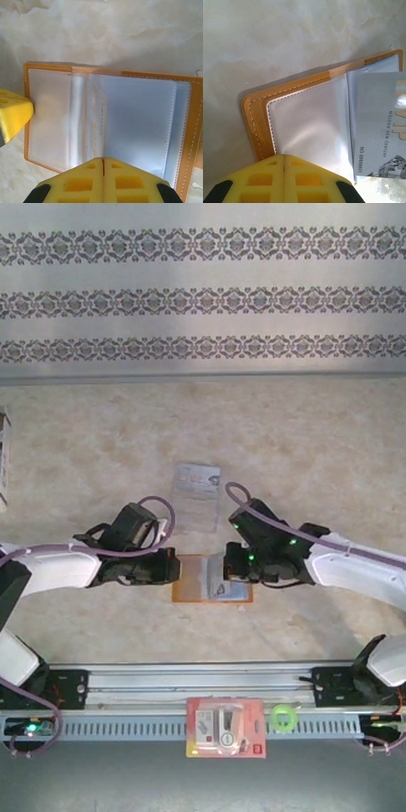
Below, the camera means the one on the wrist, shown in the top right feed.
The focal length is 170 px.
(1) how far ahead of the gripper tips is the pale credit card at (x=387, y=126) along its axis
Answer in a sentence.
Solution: The fingertips would draw level with the pale credit card at (x=387, y=126) after a forward move of 26 mm.
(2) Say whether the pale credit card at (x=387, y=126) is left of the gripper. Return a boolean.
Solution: False
